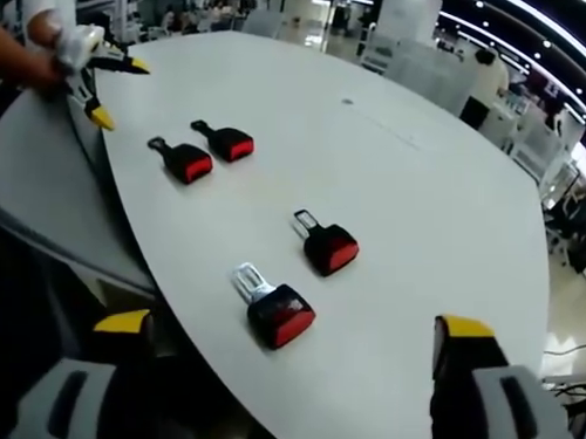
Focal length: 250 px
[INFO] 3D dist pixel (377, 371) to pixel (159, 27): 554.7 centimeters
[INFO] pixel (387, 98) rearward offset from pixel (185, 125): 32.9 centimeters
[INFO] measured depth of pixel (159, 27): 319.0 centimeters
